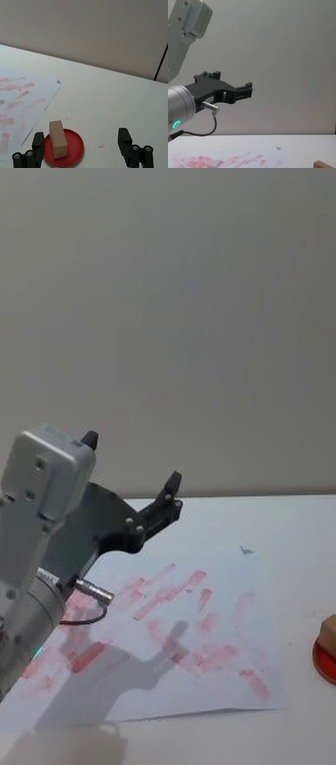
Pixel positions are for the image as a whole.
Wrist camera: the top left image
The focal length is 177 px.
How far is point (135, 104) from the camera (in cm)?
35.6
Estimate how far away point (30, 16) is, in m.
0.451
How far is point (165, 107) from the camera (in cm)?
35.2
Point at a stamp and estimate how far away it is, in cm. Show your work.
Pixel: (57, 138)
Endpoints: (54, 121), (61, 157)
Size in the image = sqrt((61 - 54)^2 + (157 - 121)^2) = 37 px
Actual size ≈ 5.2 cm
Depth = focal length * actual size / size in the image = 177 * 5.2 / 37 = 24.9 cm
